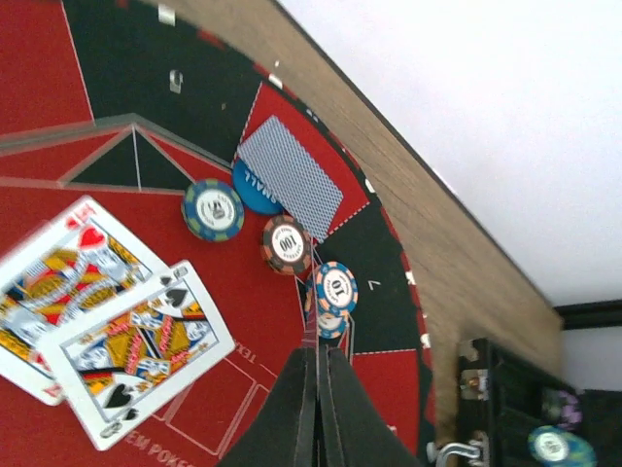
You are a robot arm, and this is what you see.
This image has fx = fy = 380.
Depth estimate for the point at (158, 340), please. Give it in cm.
The camera is 20.5 centimetres from the point at (158, 340).
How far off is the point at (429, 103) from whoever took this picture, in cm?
40.6 centimetres from the camera.
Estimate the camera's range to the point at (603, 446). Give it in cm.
It's about 42.2 centimetres away.
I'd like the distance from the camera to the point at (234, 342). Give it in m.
0.233 metres or so.
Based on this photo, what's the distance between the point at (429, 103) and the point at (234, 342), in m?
Best guess: 0.321 metres.
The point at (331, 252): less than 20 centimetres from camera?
no
